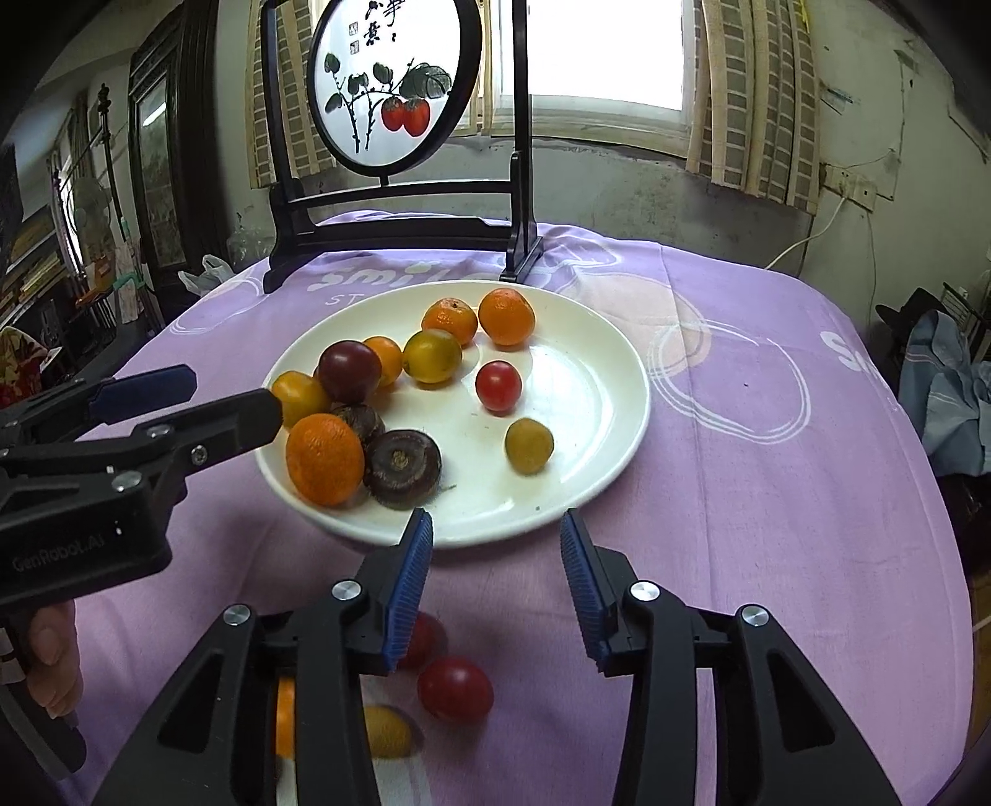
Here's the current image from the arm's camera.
| estimated width of the yellow fruit at (432,354) | 0.039 metres |
| the dark fruit at (401,460) distance to camera | 0.186 metres |
| foreground pick, the plate at (586,387) vs the red tomato at (452,687) | the red tomato |
